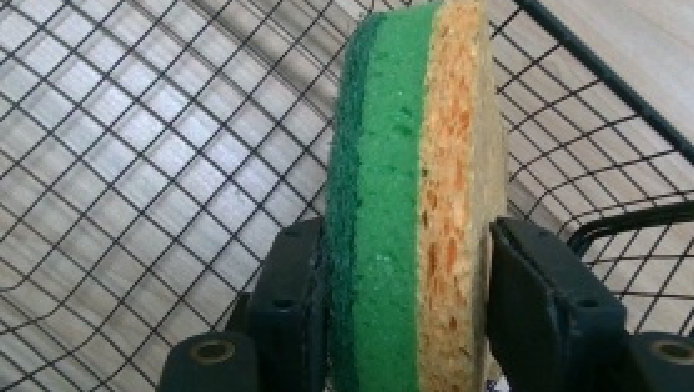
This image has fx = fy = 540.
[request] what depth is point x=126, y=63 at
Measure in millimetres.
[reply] 185 millimetres.
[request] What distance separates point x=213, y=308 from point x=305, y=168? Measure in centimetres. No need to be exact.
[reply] 6 centimetres.
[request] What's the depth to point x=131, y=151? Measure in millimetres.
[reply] 180 millimetres.
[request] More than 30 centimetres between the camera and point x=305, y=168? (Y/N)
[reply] N.
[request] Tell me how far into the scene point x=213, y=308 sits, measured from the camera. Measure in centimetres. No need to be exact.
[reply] 17 centimetres.
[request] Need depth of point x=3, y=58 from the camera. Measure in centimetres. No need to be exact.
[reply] 18 centimetres.
